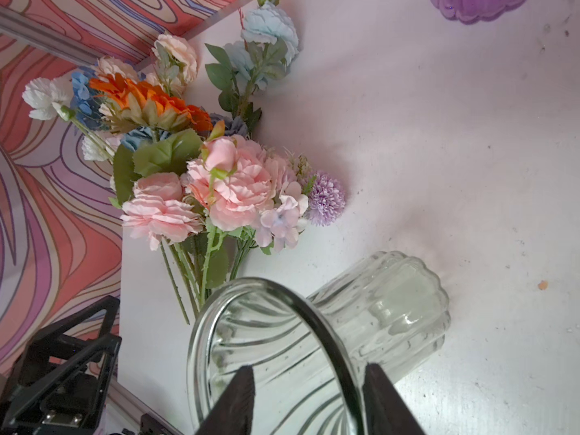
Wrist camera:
To measure how far the purple vase is from the gripper, holding the tape's zero end at the purple vase, which way would the tape run as seen from the camera, right or left?
[A] right [B] left
Answer: [B] left
Which way would a fan aimed from the purple vase at the pink bloom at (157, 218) push the air, right or left as seen by the camera?
[A] right [B] left
Answer: [B] left
If you kept only the pixel columns with index above width / 2, would the pink bloom still be visible?
[A] no [B] yes
Answer: [A] no
In a NumPy image array indexed as img[row, col] with row 0 at the top, is the row index of the pink bloom smaller than that of the purple vase?
[A] no [B] yes
Answer: [A] no
